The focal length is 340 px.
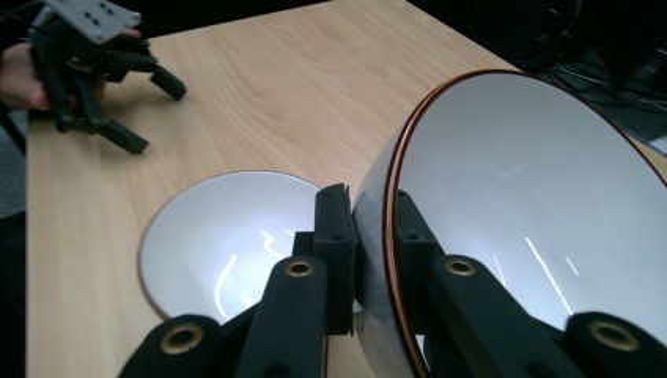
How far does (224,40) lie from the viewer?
0.512 meters

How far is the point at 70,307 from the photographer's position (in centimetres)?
25.0

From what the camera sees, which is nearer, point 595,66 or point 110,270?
point 110,270

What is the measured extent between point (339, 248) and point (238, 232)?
230 mm

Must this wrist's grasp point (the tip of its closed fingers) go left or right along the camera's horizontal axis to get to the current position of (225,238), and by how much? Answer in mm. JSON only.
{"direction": "left", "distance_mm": 97}

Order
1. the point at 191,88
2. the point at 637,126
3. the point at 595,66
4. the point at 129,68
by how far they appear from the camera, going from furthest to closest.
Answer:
1. the point at 595,66
2. the point at 637,126
3. the point at 191,88
4. the point at 129,68

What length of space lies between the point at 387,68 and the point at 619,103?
169.9 cm

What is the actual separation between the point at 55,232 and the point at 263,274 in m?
0.187

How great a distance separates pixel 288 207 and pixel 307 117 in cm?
14.0

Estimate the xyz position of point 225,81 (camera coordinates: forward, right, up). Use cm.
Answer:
(44.2, -13.8, 14.1)

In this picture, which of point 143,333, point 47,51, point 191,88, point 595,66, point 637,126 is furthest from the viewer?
point 595,66

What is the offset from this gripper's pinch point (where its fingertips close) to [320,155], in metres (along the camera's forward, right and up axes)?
(0.246, -0.022, 0.045)

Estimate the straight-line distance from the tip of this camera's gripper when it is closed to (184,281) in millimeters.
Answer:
202

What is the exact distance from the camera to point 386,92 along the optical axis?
17.18 inches

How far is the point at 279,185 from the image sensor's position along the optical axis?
312mm

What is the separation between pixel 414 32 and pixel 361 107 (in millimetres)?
222

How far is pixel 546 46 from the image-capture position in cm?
163.4

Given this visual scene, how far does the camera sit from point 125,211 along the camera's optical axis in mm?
306

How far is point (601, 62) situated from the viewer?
169.9 cm

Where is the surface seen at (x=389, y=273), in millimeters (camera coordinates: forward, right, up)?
(69, 12, -17)

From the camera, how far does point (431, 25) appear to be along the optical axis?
56.1 centimetres

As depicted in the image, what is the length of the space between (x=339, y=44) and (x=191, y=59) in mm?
214

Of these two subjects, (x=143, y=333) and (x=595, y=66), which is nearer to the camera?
(x=143, y=333)

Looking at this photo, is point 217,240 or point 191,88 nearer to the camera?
point 217,240

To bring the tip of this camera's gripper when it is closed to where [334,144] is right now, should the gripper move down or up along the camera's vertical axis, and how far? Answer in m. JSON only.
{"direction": "up", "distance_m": 0.058}

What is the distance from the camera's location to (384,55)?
19.42 inches

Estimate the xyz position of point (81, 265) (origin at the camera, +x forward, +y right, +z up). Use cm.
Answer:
(27.2, -20.2, -6.0)
